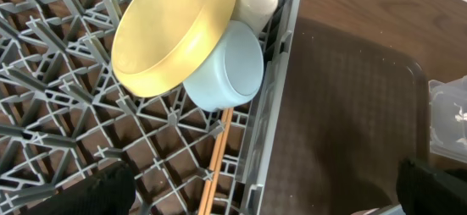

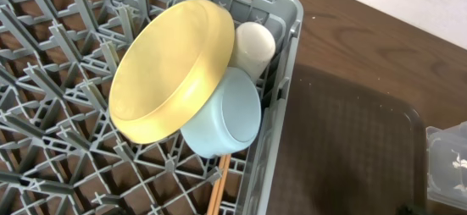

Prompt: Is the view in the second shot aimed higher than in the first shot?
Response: yes

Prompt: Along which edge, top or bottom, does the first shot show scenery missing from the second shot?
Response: bottom

